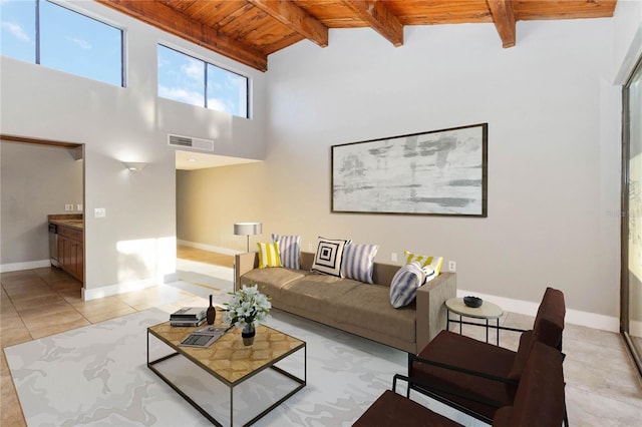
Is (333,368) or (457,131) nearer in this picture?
(333,368)

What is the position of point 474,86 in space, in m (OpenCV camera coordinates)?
(2.01, -1.66, 4.01)

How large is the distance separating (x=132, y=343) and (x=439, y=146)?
4305 millimetres

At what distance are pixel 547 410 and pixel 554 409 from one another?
4 cm

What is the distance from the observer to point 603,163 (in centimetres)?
326

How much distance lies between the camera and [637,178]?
107 inches

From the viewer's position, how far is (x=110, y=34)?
15.0 ft

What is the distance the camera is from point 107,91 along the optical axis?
4.46 meters

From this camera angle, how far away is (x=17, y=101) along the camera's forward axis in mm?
3730

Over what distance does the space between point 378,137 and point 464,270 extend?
235 centimetres

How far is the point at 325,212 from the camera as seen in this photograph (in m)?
5.67

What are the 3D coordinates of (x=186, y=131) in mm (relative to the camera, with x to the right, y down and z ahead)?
(-2375, -1439, 5398)

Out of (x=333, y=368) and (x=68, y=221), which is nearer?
(x=333, y=368)

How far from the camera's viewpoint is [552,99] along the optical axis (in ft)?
11.6

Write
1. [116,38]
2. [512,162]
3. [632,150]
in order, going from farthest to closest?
[116,38] > [512,162] > [632,150]

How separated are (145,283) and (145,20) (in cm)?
413

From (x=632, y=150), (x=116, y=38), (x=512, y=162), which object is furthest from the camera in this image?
(x=116, y=38)

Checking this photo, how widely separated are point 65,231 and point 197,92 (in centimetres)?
331

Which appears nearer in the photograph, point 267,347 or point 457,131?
point 267,347

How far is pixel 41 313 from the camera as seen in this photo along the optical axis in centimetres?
374

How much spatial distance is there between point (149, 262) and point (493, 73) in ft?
18.7

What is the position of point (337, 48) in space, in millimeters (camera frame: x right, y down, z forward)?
(289, -2884, 5359)

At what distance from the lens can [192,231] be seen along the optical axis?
351 inches
